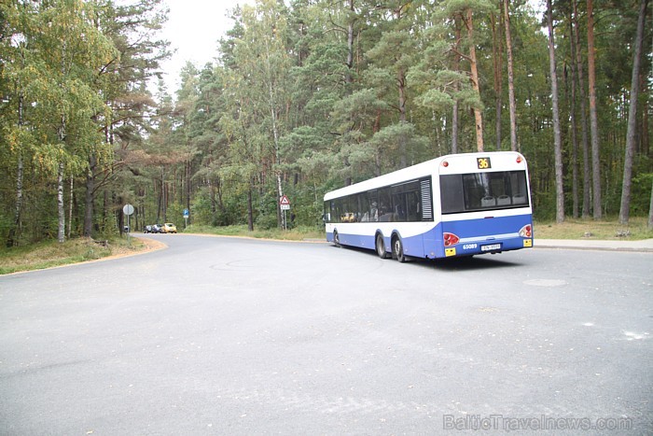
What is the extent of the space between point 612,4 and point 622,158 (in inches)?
813

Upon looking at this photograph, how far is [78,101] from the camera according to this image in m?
21.1

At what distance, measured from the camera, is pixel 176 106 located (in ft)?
98.5

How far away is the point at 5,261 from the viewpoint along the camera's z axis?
19891 millimetres

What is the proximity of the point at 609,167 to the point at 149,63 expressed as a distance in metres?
41.8

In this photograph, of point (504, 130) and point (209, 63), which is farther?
point (209, 63)

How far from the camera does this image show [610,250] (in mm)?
13883

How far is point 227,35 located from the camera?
155 feet

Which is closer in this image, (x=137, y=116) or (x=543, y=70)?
(x=137, y=116)

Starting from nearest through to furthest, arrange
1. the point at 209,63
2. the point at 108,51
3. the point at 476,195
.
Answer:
the point at 476,195, the point at 108,51, the point at 209,63

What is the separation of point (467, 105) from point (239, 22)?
105ft

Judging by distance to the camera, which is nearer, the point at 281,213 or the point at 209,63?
the point at 281,213

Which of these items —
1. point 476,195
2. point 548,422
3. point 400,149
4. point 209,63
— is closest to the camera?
point 548,422

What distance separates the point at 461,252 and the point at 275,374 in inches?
320

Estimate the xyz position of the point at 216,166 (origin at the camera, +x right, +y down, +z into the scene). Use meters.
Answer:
(-12.23, -5.73, 46.94)

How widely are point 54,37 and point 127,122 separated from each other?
9761 millimetres

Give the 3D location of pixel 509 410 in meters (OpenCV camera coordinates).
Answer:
(1.51, 1.59, 3.47)

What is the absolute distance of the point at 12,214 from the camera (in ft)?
81.3

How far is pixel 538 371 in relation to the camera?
4266 mm

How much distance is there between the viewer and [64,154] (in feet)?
66.4

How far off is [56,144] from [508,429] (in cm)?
2379

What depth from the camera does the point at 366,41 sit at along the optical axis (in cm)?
3016

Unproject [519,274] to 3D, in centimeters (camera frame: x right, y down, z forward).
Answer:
(476, 138, 1040)
